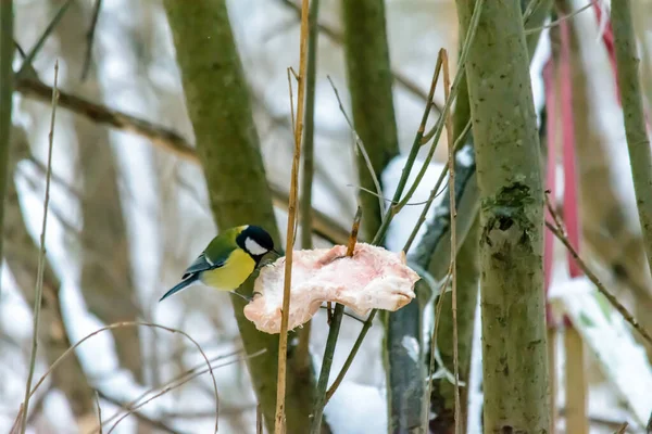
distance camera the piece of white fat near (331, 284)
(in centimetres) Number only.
105.7

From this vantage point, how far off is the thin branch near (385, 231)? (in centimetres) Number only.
105.3

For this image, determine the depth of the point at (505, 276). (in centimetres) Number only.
104.5

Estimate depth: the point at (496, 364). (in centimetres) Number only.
105.3

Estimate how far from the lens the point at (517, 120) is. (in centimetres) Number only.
104.9

